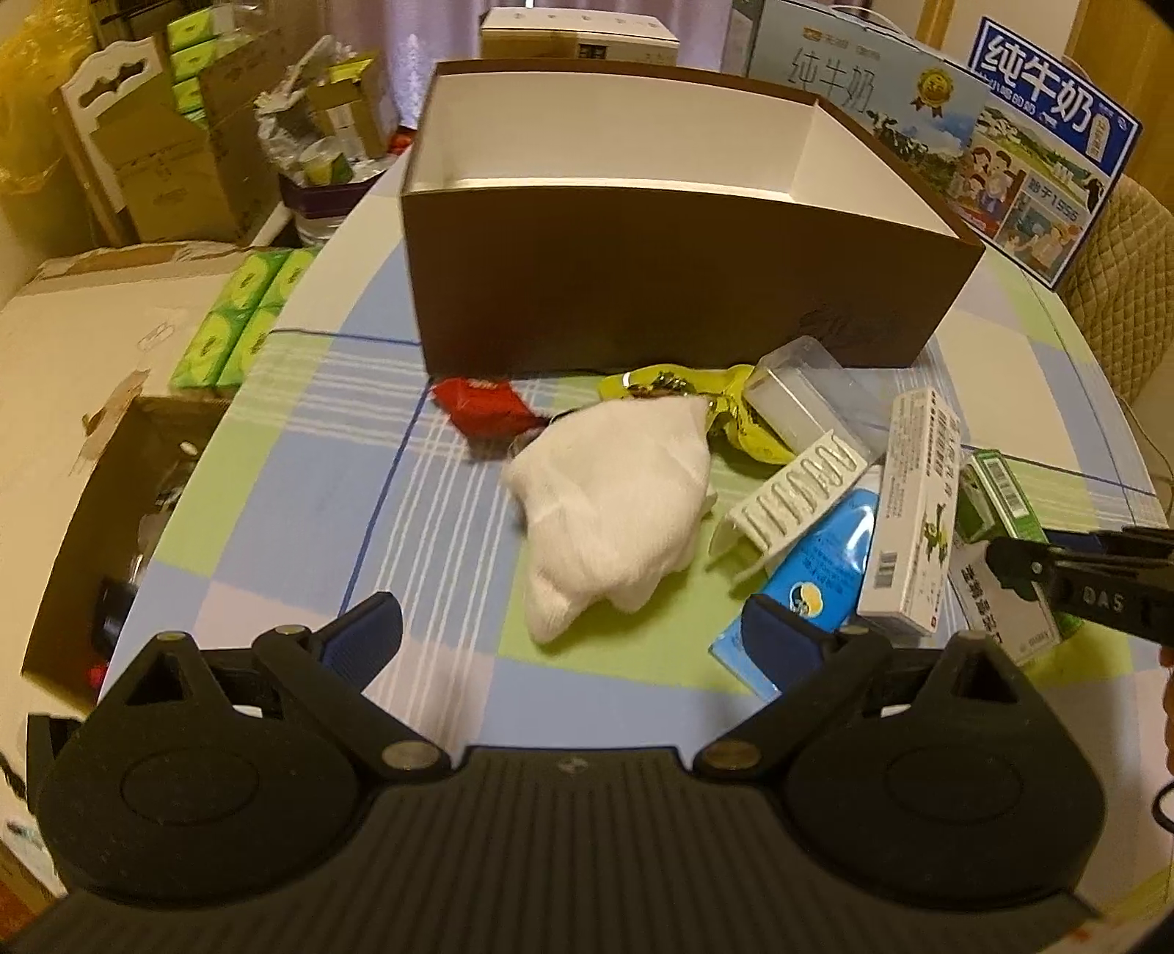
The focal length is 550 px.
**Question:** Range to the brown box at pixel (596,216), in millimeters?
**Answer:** 226 mm

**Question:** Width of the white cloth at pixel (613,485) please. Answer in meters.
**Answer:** 0.071 m

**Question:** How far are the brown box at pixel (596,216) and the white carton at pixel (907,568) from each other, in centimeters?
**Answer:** 21.0 cm

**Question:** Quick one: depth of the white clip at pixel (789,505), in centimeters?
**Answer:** 22.4 cm

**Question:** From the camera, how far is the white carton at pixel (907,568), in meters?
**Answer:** 0.210 m

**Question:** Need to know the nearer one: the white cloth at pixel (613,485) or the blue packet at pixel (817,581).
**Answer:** the white cloth

